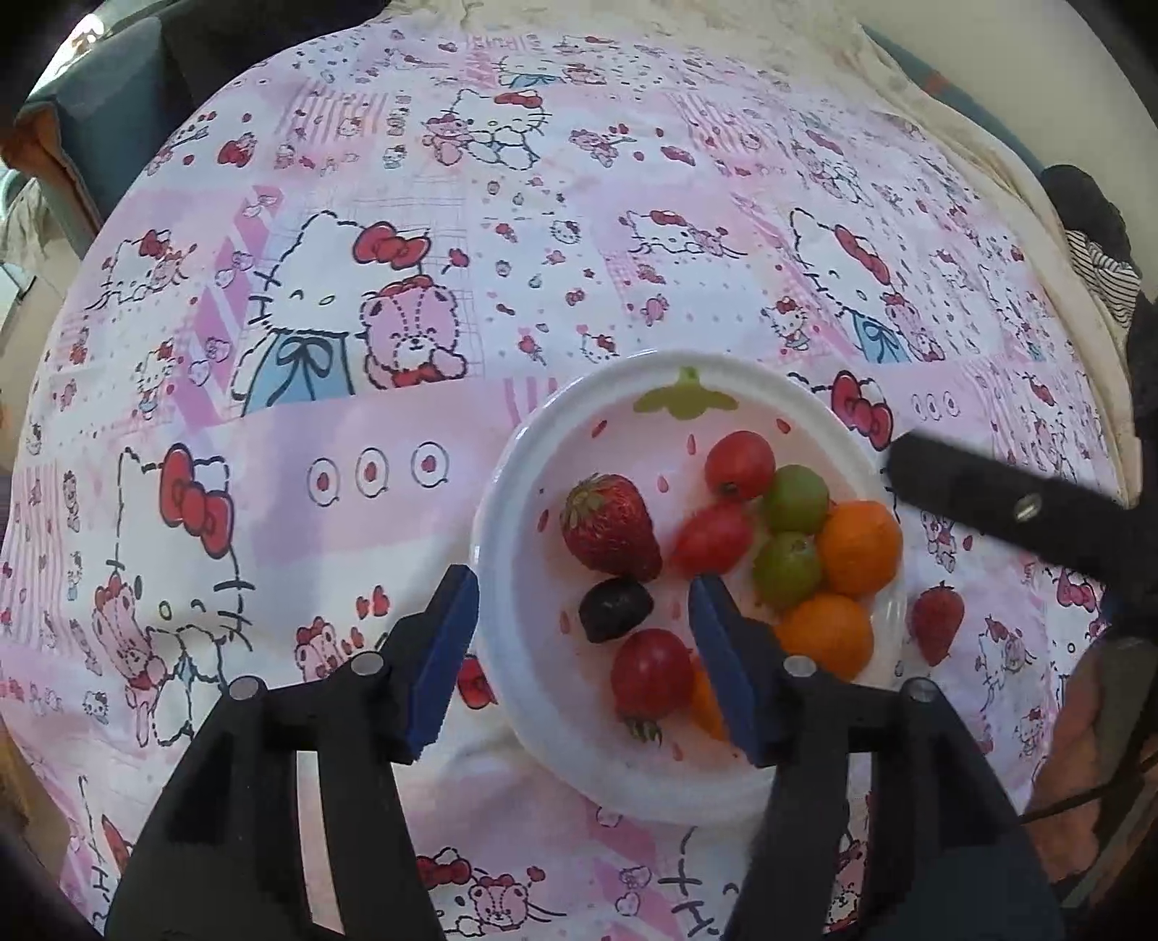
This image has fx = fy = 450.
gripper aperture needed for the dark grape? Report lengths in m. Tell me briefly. In reality, the dark grape is 0.026m wide.
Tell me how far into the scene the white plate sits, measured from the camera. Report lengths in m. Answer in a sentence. From the viewpoint of this photo, the white plate is 0.153m away.
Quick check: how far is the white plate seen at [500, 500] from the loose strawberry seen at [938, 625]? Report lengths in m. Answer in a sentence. The distance from the white plate to the loose strawberry is 0.219m.
